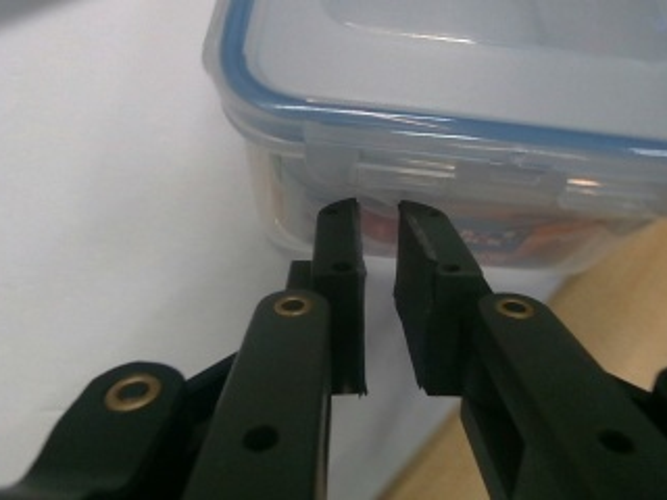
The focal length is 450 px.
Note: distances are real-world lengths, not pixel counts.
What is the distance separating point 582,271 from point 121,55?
0.19m

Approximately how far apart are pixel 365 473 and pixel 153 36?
0.18m

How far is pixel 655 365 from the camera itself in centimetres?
14.5

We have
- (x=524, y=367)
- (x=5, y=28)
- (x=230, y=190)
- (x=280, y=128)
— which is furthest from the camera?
(x=5, y=28)

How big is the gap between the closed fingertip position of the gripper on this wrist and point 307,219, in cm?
3.2

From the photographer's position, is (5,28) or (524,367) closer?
(524,367)

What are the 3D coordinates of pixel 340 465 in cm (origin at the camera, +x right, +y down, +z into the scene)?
(0.2, 5.7, 12.0)

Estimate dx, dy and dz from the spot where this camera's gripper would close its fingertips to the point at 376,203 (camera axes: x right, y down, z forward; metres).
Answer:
(-0.002, -0.014, 0.008)

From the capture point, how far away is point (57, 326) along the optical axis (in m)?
0.13

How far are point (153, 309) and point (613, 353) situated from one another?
14.7cm

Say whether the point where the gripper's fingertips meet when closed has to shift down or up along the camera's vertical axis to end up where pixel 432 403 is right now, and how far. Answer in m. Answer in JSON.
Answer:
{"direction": "down", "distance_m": 0.042}

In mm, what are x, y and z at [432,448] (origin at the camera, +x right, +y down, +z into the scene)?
(28, 55, 125)

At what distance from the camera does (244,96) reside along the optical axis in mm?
99

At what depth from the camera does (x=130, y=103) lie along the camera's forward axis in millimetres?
171

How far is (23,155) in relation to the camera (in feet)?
0.51

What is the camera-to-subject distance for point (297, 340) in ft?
0.22

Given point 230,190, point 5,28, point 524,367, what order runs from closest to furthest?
point 524,367 < point 230,190 < point 5,28

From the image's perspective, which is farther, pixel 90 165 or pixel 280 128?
pixel 90 165

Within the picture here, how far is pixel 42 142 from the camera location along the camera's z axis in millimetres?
159

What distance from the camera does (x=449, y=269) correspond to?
0.276 ft

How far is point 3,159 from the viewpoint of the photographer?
15.5cm

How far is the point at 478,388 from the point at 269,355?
3.8 cm

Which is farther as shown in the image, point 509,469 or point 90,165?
point 90,165

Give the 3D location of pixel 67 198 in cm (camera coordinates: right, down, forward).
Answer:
(-8.7, -1.7, 15.0)

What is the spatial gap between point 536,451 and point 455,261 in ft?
0.12

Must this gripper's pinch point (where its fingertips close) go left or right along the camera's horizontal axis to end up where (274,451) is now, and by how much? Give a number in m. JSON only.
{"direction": "left", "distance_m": 0.020}

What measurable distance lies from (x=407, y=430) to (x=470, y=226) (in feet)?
0.20
